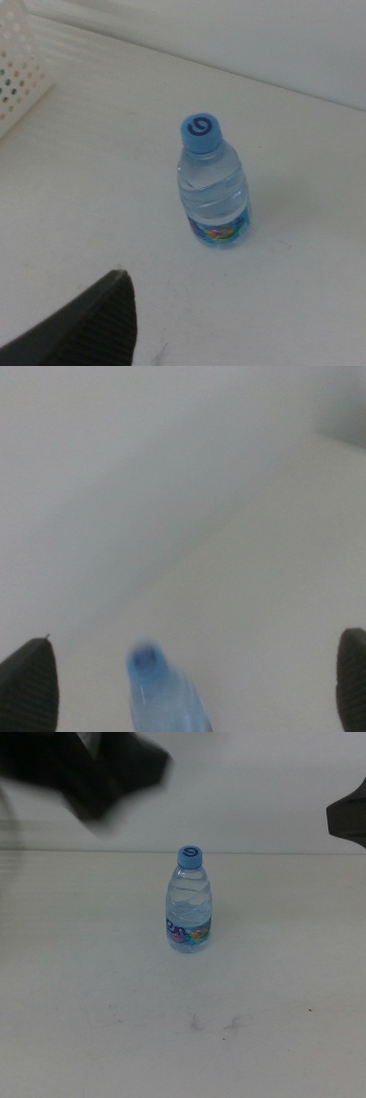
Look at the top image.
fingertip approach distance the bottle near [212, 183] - 269 mm
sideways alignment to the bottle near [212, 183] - 38 mm to the left
